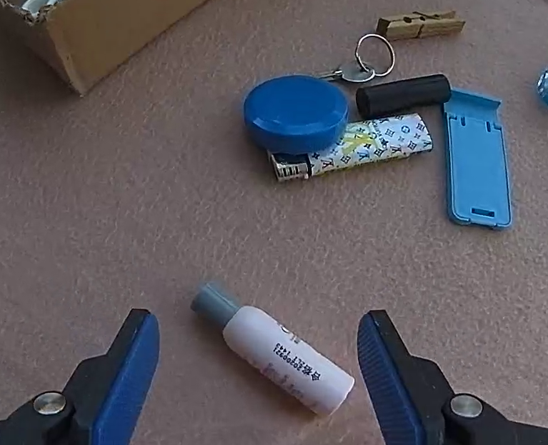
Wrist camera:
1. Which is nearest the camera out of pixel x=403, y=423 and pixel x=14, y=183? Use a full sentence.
Between pixel x=403, y=423 and pixel x=14, y=183, the one more in the foreground is pixel x=403, y=423.
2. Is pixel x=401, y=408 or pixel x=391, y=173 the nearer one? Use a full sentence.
In the comparison between pixel x=401, y=408 and pixel x=391, y=173, the closer to the camera is pixel x=401, y=408.
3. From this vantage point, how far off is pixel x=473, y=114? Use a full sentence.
From the lens, pixel x=473, y=114 is about 22.4 centimeters away.
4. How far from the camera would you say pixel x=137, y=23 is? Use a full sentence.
Relative to the camera, pixel x=137, y=23 sits at a depth of 20.8 centimeters.
